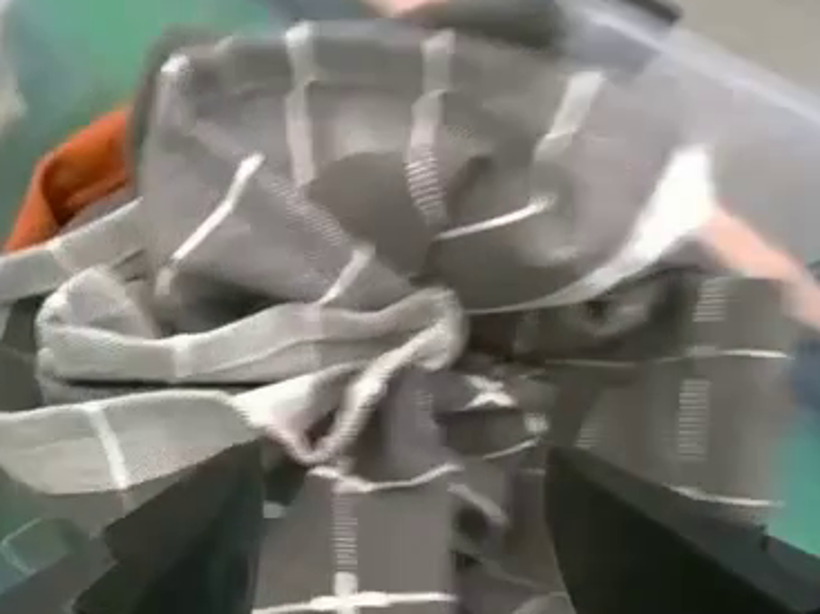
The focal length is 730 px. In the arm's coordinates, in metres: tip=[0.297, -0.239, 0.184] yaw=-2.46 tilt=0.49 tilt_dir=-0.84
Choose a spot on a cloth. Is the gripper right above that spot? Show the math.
Cloth: at (372, 269)
Where the gripper would land: (403, 465)
Gap right in the image ≈ -0.007 m
Gap up in the image ≈ 0.043 m
Image right, in the arm's axes = (cos(yaw), sin(yaw)) = (cos(-2.46), sin(-2.46)) = (-0.777, -0.630)
Image up, in the arm's axes = (-sin(yaw), cos(yaw)) = (0.630, -0.777)
Move = gap right × image right + gap up × image up = -0.007 × (-0.777, -0.630) + 0.043 × (0.630, -0.777) = (0.033, -0.029) m
New position = tip + move = (0.297, -0.239) + (0.033, -0.029) = (0.330, -0.268) m
Distance to move = √(0.033² + (-0.029)²) = 0.044 m
Lined up (within 0.02 m)? 0.044 ≥ 0.02, so no
